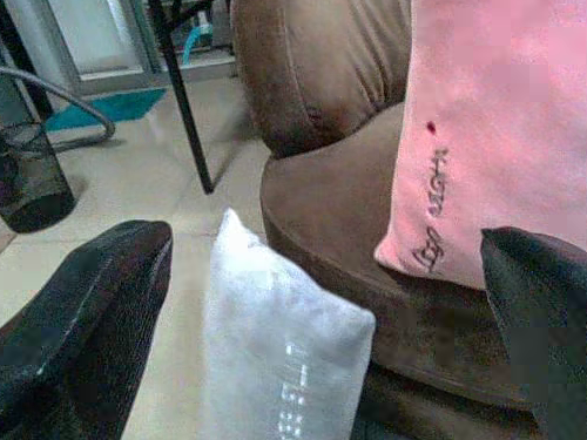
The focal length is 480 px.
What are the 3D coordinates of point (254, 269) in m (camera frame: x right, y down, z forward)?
(-0.042, 0.052, 0.508)

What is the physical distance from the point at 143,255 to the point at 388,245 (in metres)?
0.391

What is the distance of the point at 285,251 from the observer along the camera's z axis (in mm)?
602

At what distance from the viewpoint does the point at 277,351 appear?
0.469 m

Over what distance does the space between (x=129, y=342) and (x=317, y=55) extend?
0.614 metres

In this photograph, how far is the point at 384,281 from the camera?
0.490m

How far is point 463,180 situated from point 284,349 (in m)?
0.231

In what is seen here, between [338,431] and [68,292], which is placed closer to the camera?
[68,292]

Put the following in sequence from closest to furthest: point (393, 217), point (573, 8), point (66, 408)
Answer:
point (66, 408), point (573, 8), point (393, 217)

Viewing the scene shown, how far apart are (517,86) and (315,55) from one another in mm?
376

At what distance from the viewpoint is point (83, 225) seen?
1.329 m

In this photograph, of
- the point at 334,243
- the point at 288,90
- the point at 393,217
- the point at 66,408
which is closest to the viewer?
the point at 66,408

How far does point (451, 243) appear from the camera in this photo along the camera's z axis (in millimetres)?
386

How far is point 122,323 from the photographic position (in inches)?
2.98

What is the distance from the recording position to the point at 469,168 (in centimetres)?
35.1

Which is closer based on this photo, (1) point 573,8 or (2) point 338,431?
(1) point 573,8

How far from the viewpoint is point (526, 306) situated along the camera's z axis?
87mm

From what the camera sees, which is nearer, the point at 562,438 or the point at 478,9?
the point at 562,438

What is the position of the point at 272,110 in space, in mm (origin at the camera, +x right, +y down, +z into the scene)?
(-28, -150, 649)

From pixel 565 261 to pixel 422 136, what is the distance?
0.311 meters

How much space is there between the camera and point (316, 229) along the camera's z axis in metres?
0.556

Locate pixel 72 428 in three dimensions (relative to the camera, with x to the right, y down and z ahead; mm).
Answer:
(-30, 28, 65)

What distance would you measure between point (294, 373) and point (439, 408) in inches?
8.58
